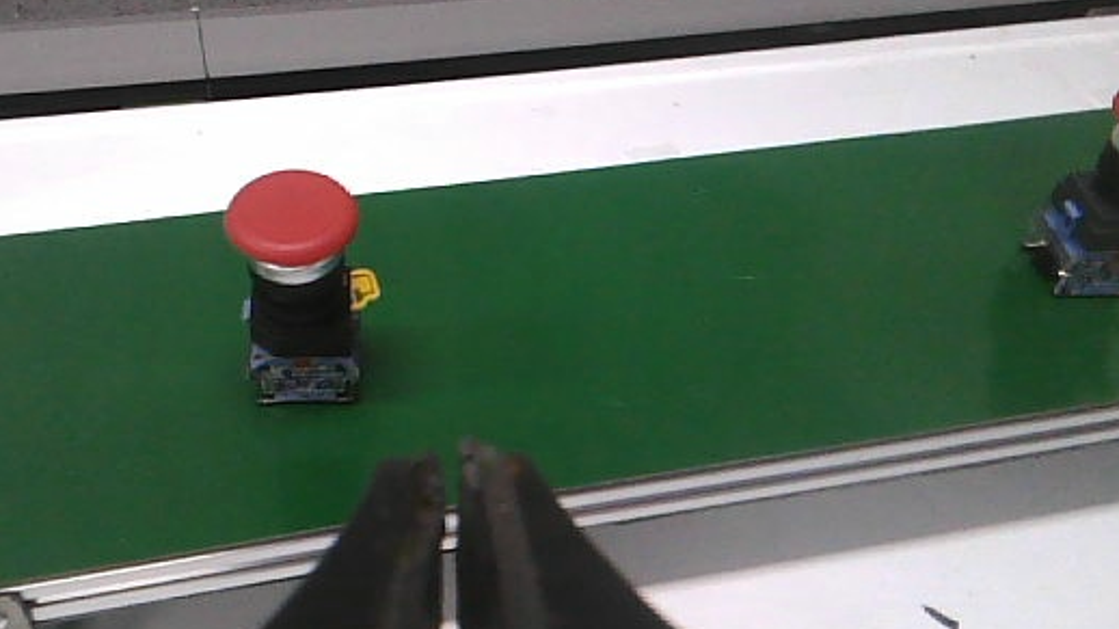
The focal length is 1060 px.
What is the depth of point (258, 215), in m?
0.30
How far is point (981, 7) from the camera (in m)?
0.66
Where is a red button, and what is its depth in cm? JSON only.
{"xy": [294, 217], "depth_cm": 30.3}
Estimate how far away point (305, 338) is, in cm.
32.6
